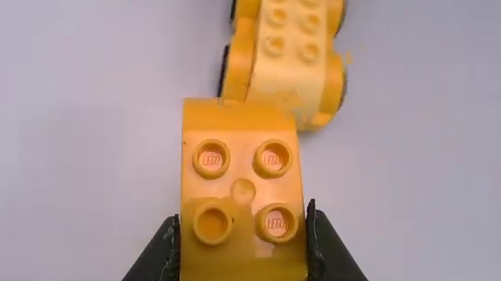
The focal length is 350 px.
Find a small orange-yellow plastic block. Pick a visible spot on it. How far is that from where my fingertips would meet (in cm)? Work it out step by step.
Where the fingertips would meet: pixel (227, 236), depth ≈ 9.5 cm
Small orange-yellow plastic block: pixel (242, 219), depth ≈ 8.9 cm
Ahead = object depth − fingertip depth = 8.9 − 9.5 = -0.6 cm
Right of the fingertips ≈ 0.4 cm
Down from the fingertips ≈ -0.7 cm
Straight-line distance = √(ahead² + right² + down²) = √((-0.6)² + 0.4² + (-0.7)²) = 1.0 cm
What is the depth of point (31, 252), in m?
0.15
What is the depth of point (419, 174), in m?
0.18
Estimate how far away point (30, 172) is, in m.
0.16
